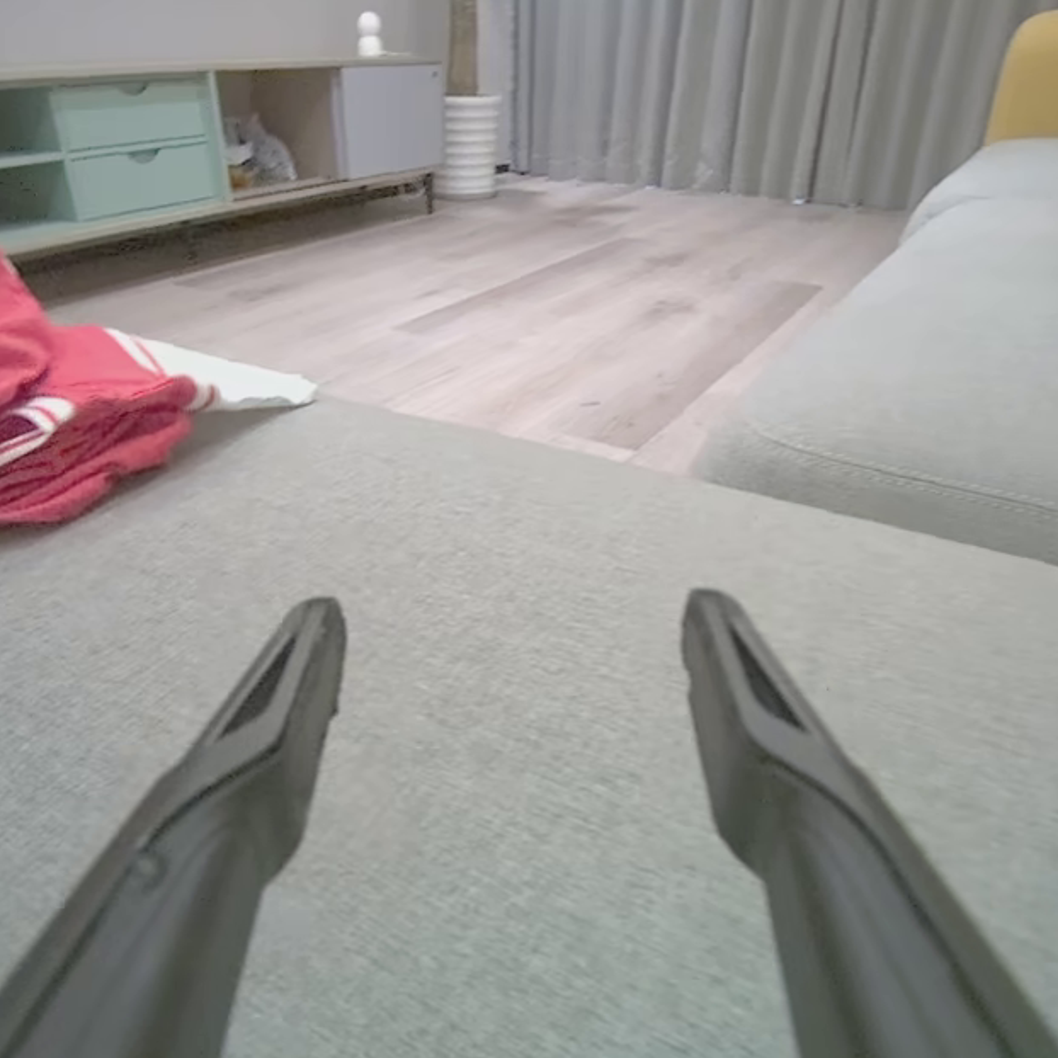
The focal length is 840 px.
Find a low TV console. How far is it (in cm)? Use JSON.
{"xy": [43, 160], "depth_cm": 185.0}
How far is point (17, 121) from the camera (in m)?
1.887
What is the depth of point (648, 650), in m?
0.271
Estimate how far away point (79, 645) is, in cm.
27.7
